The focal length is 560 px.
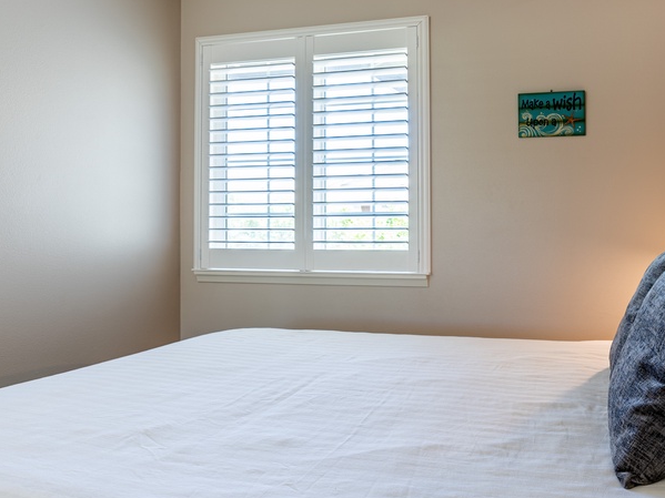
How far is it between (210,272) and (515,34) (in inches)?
83.1

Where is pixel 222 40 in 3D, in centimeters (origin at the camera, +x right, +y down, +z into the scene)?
(-62, -120, 340)

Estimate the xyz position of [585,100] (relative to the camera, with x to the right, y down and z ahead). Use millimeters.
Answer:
(1222, -715, 2627)

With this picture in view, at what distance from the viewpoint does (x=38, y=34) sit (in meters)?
2.70

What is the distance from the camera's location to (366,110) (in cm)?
302

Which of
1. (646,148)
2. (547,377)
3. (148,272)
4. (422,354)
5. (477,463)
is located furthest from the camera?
(148,272)

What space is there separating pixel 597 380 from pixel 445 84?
1818mm

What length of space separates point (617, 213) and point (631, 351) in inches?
65.4

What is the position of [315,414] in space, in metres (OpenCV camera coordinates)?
(-0.04, 0.40, 1.36)

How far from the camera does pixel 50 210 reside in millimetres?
2750

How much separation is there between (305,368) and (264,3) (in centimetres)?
232

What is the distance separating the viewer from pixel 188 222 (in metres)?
3.49

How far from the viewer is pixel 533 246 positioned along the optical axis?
272 cm

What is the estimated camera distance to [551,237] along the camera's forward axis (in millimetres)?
2687

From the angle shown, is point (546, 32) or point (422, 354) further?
point (546, 32)

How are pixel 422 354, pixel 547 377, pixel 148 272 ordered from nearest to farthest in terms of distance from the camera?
pixel 547 377 → pixel 422 354 → pixel 148 272

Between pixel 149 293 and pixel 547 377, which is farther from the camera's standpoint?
pixel 149 293

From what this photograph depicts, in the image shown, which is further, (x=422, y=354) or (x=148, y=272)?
(x=148, y=272)

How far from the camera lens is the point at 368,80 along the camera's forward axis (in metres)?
3.04

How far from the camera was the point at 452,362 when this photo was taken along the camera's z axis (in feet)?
6.15

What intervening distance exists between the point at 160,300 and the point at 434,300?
5.19 feet

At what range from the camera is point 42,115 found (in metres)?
2.71

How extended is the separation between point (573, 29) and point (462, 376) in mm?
1922
